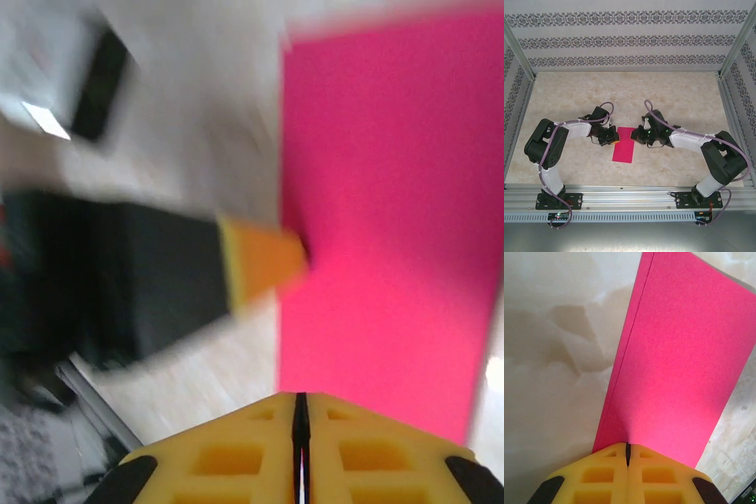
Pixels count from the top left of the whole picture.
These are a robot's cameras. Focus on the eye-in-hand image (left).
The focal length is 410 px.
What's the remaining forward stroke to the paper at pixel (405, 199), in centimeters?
about 6 centimeters

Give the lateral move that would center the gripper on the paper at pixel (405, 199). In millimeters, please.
right by 33 millimeters

